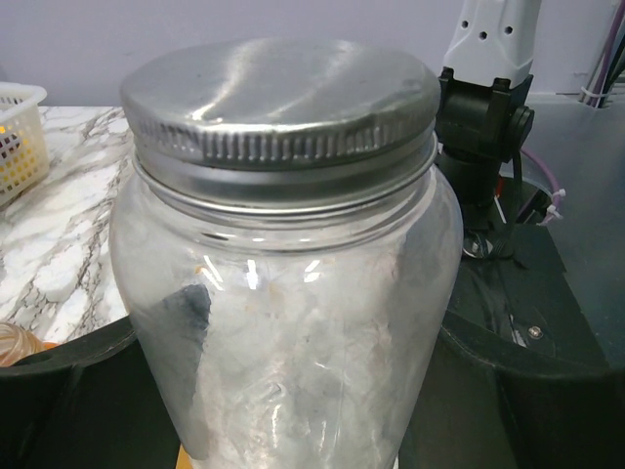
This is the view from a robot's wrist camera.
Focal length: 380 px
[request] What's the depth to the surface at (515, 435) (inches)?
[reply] Maybe 2.4 inches.
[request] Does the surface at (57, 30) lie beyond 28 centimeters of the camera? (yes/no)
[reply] yes
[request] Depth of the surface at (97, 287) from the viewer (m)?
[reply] Roughly 0.367 meters.
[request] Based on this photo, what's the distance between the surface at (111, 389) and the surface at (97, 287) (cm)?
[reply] About 33.6 centimeters apart.
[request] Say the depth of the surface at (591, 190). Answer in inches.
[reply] It's roughly 17.5 inches from the lens.
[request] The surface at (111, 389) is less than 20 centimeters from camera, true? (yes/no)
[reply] yes
